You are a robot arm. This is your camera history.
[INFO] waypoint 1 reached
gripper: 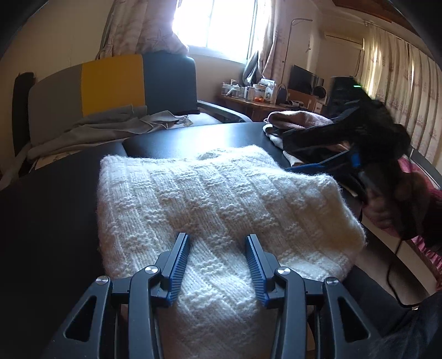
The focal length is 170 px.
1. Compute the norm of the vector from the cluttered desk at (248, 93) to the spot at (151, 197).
~1457 millimeters
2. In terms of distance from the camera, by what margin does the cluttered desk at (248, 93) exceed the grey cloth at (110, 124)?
~620 millimeters
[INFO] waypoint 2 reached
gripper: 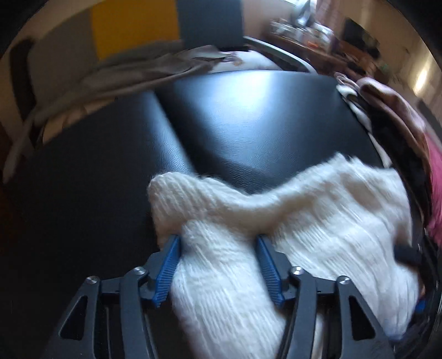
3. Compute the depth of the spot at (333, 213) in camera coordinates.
~111 millimeters
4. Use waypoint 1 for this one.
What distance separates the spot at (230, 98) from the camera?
~1283 millimeters
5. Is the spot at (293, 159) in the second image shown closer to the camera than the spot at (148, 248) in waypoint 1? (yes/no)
no
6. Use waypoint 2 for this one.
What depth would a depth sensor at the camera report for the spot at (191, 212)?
~118 millimeters
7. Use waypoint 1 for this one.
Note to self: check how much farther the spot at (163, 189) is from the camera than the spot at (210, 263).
~34 millimeters
